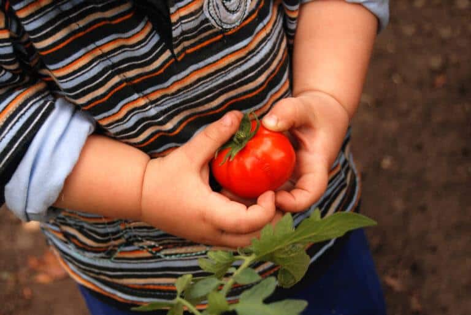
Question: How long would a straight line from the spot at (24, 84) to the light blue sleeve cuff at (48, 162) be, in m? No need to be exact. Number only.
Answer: 0.06

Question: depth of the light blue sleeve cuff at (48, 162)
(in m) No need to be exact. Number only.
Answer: 0.58

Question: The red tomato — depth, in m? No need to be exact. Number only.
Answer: 0.57

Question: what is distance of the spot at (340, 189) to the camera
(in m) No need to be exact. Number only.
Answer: 0.72

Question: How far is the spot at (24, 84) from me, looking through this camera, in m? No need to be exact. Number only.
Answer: 0.59

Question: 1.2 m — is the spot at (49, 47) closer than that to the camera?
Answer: yep

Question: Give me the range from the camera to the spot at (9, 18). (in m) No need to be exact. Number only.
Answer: 0.55

